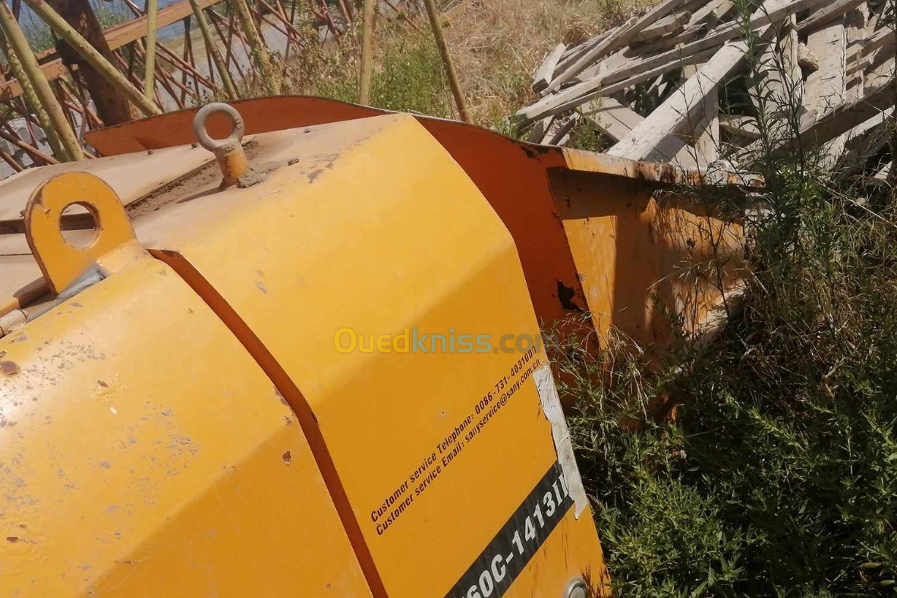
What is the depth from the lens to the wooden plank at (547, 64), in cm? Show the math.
Edges: (560, 43), (534, 91)
True size across the view ≈ 44.8 cm
Size in pixels = √((560 − 534)² + (91 − 43)²) = 55 px
Focal length ≈ 760 px
Distance from the camera = focal length × true size ÷ size in pixels = 760 × 44.8 ÷ 55 = 619.1 cm
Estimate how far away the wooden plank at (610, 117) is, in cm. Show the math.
Edges: (598, 101), (629, 132)
True size across the view ≈ 28.1 cm
Size in pixels = √((629 − 598)² + (132 − 101)²) = 44 px
Distance from the camera = focal length × true size ÷ size in pixels = 760 × 28.1 ÷ 44 = 485.4 cm
